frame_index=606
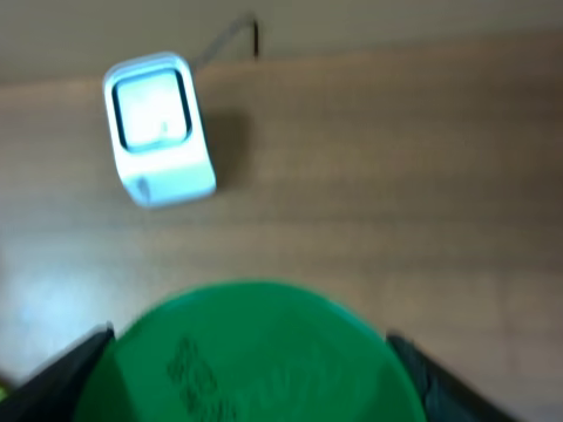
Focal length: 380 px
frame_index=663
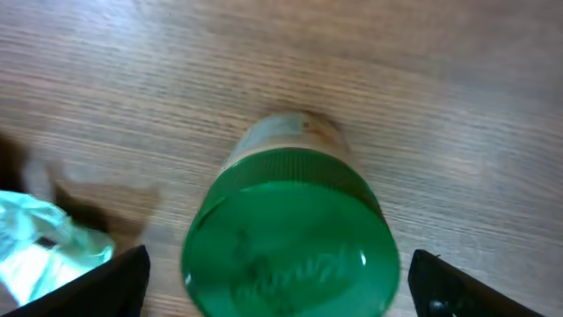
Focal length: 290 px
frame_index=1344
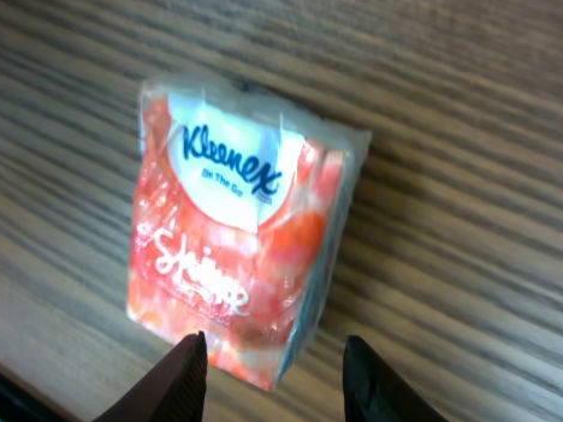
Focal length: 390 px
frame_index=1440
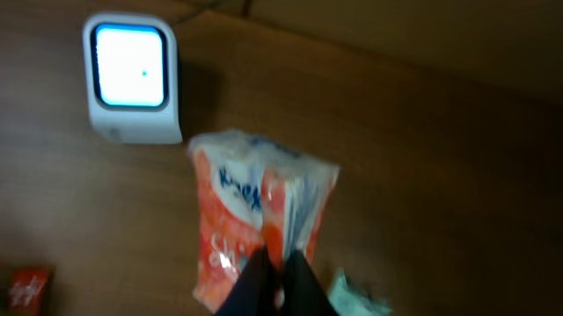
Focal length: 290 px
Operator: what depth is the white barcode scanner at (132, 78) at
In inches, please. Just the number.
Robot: 11.3
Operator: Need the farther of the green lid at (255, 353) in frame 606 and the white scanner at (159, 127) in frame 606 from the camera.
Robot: white scanner
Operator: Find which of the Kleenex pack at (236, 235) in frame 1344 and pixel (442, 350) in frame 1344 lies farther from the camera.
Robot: pixel (442, 350) in frame 1344
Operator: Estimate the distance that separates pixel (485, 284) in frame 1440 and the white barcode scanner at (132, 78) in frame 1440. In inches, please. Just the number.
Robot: 21.0
